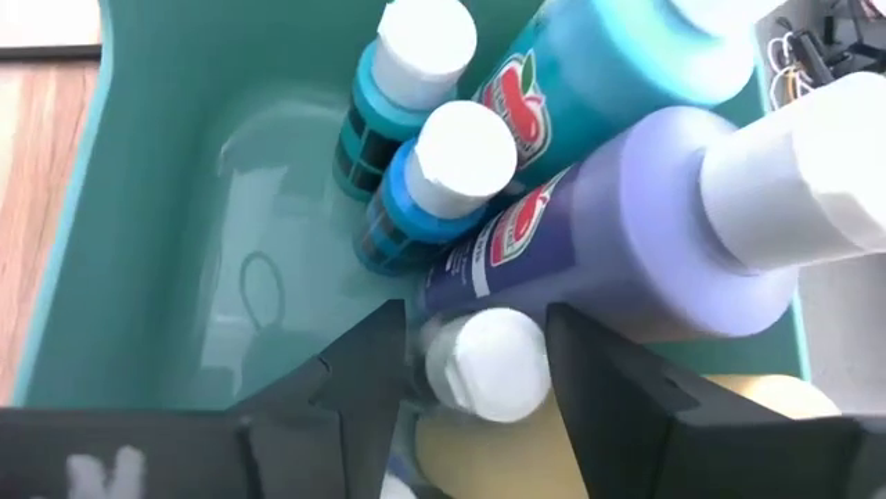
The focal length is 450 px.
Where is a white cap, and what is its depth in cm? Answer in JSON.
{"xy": [795, 171], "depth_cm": 6.7}
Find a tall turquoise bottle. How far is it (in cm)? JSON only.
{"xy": [611, 60], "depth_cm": 10.3}
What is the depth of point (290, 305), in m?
0.189
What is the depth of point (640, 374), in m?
0.070
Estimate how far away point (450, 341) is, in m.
0.112
